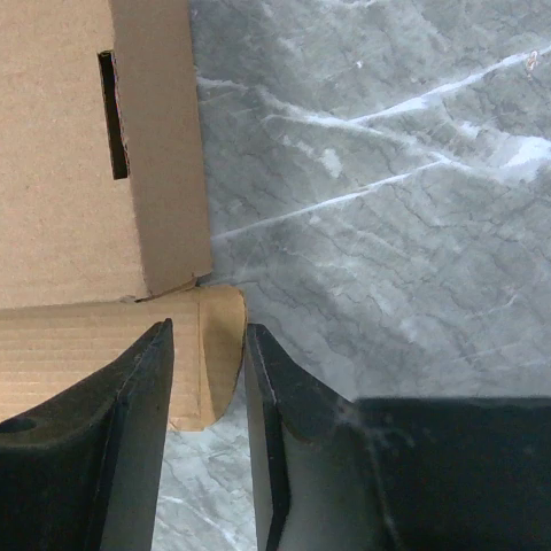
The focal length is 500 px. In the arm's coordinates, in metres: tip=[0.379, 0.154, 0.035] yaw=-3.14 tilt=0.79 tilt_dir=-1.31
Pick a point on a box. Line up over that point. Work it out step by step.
Box: pixel (1, 188)
Where the gripper would land: (221, 326)
Error right in the picture ~ -0.047 m
Error up in the picture ~ 0.043 m
Picture right, in the arm's axes = (cos(yaw), sin(yaw)) = (cos(-3.14), sin(-3.14)) = (-1.000, -0.002)
Picture up, in the arm's axes = (-sin(yaw), cos(yaw)) = (0.002, -1.000)
Move = error right * picture right + error up * picture up = -0.047 * (-1.000, -0.002) + 0.043 * (0.002, -1.000) = (0.047, -0.043) m
Goal = tip + move = (0.379, 0.154) + (0.047, -0.043) = (0.426, 0.111) m
Distance to move = sqrt(0.047**2 + (-0.043)**2) = 0.064 m
Already lined up (within 0.02 m)? 0.064 >= 0.02, so no
